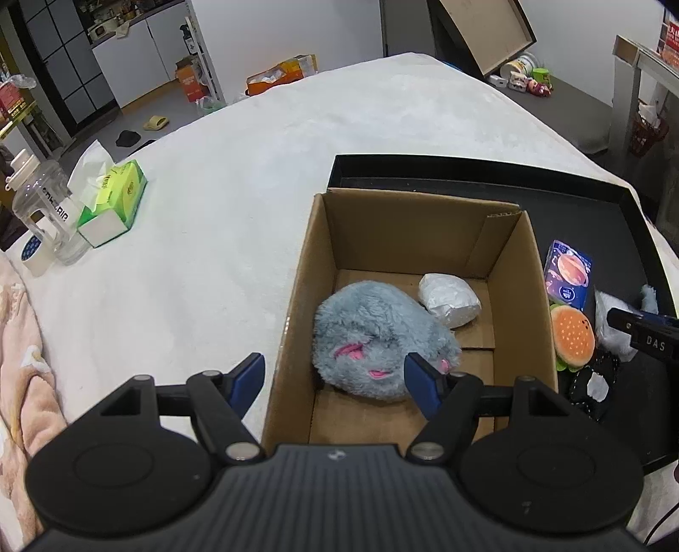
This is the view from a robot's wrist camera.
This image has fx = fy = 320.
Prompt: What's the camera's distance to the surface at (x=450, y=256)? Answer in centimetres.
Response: I'd say 24.8 cm.

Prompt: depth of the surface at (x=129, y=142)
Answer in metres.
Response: Estimated at 1.498 m.

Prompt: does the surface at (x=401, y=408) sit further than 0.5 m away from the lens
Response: nope

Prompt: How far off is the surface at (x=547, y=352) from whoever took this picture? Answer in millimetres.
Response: 146 mm from the camera.

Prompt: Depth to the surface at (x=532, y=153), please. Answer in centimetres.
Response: Roughly 37.1 cm.

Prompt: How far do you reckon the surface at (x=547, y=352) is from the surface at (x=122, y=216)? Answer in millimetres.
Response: Roughly 525 mm.

